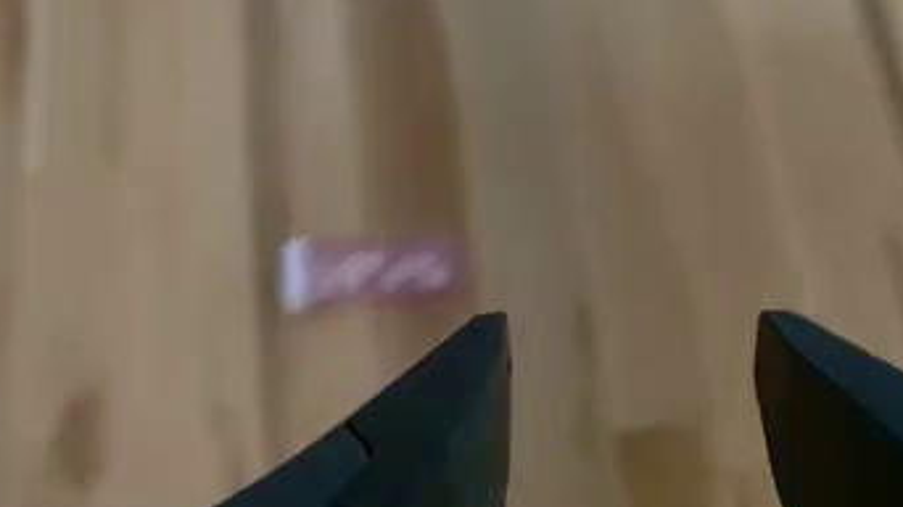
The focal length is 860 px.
claw tip to the pink bottle located at (373, 273) distance: 0.248 meters
